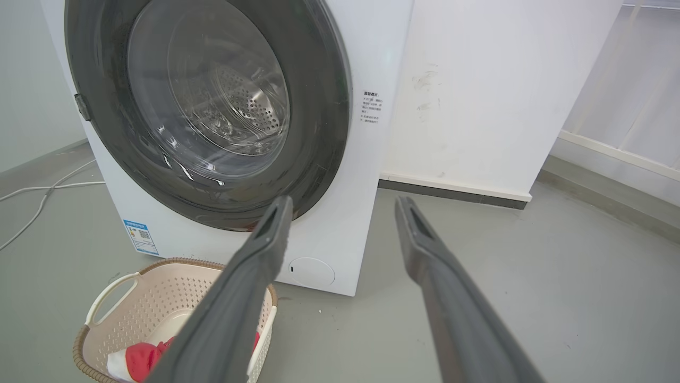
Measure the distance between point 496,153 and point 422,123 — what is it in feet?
1.06

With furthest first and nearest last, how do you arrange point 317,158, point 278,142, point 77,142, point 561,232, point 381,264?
point 77,142
point 561,232
point 381,264
point 278,142
point 317,158

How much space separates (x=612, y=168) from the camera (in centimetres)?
129.0

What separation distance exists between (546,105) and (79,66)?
128.8cm

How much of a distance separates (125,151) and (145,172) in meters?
0.05

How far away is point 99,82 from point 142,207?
294mm

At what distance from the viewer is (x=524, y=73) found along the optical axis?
0.87 meters

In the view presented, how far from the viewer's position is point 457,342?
6.1 cm

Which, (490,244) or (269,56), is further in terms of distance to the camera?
(490,244)

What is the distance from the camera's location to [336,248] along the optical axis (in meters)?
0.59

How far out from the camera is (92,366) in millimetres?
387

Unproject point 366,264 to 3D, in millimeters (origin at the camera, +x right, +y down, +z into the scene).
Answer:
(90, 227, 805)

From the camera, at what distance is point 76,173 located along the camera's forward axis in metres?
1.09

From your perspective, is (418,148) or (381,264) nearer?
(381,264)

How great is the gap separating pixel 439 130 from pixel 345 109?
769 millimetres

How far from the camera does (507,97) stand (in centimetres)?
92.0

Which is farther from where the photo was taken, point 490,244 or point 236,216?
point 490,244

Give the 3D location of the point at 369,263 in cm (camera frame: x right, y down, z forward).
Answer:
(10.0, 22.7, 81.0)

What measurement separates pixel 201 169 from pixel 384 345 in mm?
564

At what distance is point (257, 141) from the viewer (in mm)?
539

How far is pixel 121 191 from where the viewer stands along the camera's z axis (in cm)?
60.5

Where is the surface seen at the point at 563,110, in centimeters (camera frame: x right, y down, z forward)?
(81.6, -28.6, 91.1)

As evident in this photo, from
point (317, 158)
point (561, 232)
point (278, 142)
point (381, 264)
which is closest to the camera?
point (317, 158)
